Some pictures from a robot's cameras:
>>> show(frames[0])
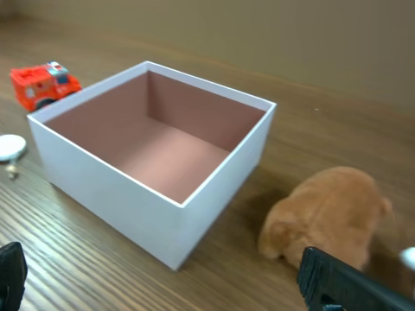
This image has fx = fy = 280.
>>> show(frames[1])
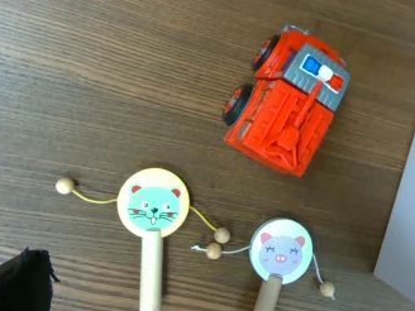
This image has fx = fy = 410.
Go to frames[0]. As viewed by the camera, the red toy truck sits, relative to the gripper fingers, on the left.
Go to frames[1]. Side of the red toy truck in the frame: right.
